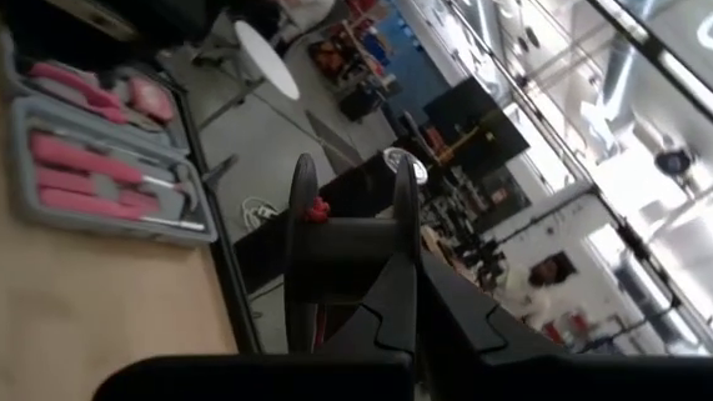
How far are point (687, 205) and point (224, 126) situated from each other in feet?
12.659

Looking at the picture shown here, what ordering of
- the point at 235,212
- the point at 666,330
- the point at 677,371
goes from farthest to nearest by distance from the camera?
the point at 666,330 > the point at 235,212 > the point at 677,371

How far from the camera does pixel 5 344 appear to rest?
0.277 meters

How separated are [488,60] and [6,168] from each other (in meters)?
4.465

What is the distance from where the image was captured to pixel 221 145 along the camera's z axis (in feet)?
8.047

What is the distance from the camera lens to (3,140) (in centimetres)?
35.6

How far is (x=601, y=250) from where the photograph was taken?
3575 millimetres

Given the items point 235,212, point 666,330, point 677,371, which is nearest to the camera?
point 677,371

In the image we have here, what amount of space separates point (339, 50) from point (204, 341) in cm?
454.2

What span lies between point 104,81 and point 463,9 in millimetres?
4519

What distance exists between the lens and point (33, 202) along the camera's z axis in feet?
1.057

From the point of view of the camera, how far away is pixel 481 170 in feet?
8.334

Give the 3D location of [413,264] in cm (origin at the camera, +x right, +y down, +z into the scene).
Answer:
(1.3, 1.5, 9.4)

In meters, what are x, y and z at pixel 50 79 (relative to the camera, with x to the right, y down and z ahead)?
(-0.303, -0.120, 0.415)

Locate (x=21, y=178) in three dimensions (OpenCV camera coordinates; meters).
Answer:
(-0.262, -0.018, 0.328)

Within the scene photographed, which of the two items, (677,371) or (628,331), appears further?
(628,331)

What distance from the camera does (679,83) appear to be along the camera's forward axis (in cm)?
214.6

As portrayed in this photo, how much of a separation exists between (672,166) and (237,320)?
420.7cm

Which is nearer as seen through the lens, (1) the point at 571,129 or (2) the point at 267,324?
(2) the point at 267,324

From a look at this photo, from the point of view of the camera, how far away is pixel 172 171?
506 mm

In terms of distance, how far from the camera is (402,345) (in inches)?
2.36

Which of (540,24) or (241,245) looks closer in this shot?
(241,245)

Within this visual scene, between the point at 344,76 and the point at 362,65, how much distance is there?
0.796ft
